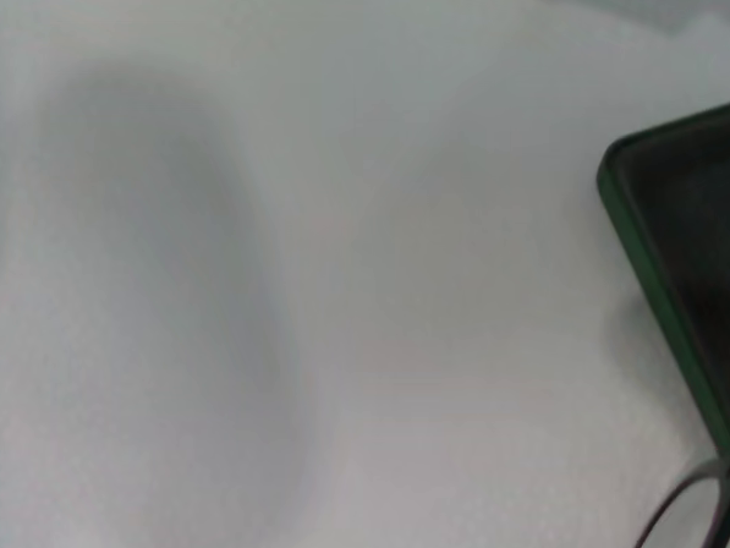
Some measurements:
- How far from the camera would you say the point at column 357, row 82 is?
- Around 9.4 in.
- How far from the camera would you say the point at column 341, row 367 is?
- Around 9.0 in.
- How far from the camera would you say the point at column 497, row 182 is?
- Around 9.2 in.
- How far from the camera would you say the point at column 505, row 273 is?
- Around 9.1 in.
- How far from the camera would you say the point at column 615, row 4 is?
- Around 9.4 in.
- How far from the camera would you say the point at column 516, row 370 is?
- Around 8.8 in.
